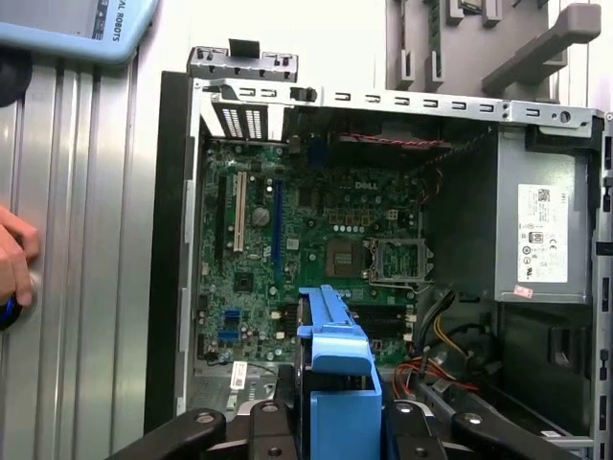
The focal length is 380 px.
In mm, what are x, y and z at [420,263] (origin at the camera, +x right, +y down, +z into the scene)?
(124, 30, 412)

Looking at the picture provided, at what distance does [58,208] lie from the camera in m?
0.42

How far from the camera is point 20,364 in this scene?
411mm

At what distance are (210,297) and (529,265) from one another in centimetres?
30.7

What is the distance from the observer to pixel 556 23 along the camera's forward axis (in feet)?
1.11

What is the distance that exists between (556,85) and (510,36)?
0.290ft

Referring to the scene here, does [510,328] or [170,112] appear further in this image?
[510,328]

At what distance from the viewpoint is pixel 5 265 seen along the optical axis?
36.0 cm

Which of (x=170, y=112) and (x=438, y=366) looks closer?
(x=170, y=112)

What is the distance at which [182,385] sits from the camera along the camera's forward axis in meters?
0.26

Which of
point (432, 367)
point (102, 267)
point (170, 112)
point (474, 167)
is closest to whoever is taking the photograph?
point (170, 112)

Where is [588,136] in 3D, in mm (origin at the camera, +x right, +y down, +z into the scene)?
(221, -77, 293)

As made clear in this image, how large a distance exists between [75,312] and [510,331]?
1.607 feet

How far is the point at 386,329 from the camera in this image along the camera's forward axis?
1.397 ft

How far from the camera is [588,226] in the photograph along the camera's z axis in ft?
0.99

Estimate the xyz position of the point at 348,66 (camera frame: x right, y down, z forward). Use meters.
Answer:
(0.050, -0.203, 0.455)

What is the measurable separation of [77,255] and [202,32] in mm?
294

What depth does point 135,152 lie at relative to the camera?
42.6 cm

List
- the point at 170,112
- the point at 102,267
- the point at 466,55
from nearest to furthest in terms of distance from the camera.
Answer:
the point at 170,112, the point at 102,267, the point at 466,55

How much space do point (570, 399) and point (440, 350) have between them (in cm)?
13.2

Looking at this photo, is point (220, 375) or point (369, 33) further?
point (369, 33)

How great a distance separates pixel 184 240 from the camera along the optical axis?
0.27 meters

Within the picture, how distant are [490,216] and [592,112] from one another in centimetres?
10.9
